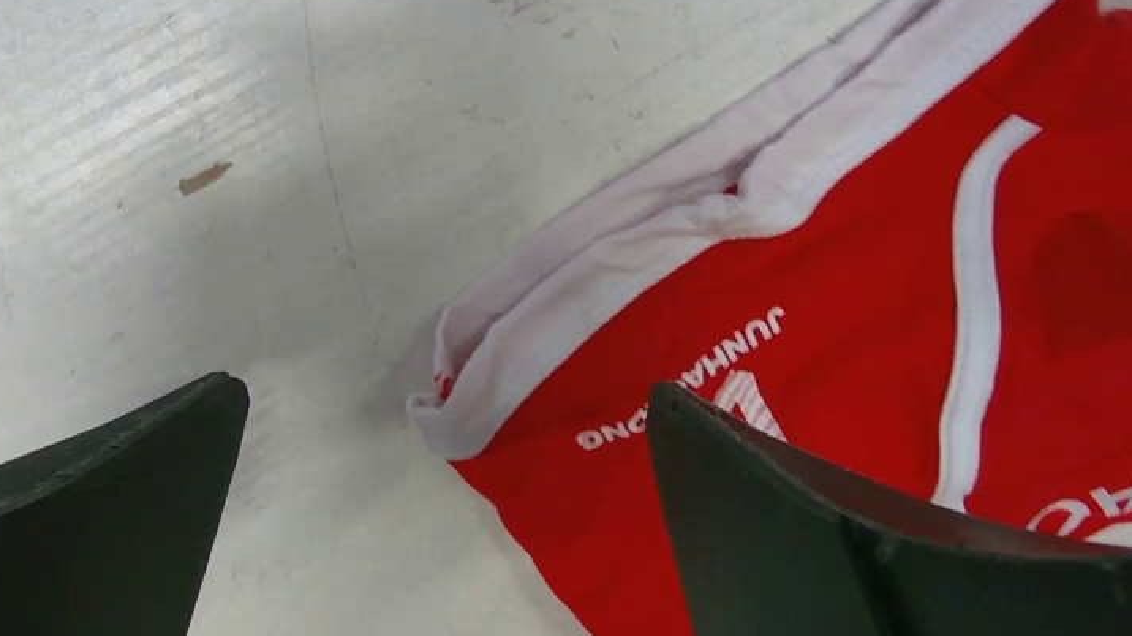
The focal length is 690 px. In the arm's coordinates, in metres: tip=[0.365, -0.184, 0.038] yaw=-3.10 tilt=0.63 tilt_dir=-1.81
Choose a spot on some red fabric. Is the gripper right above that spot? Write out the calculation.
Red fabric: at (852, 274)
Spot straight below the gripper: (426, 353)
Offset right in the picture ≈ 0.114 m
Offset up in the picture ≈ 0.018 m
Picture right, in the arm's axes = (cos(yaw), sin(yaw)) = (cos(-3.10), sin(-3.10)) = (-0.999, -0.042)
Picture up, in the arm's axes = (-sin(yaw), cos(yaw)) = (0.042, -0.999)
Move = offset right * picture right + offset up * picture up = 0.114 * (-0.999, -0.042) + 0.018 * (0.042, -0.999) = (-0.113, -0.023) m
New position = tip + move = (0.365, -0.184) + (-0.113, -0.023) = (0.252, -0.207) m
Length of the move = sqrt((-0.113)^2 + (-0.023)^2) = 0.115 m
Lined up (within 0.02 m)? 0.115 >= 0.02, so no
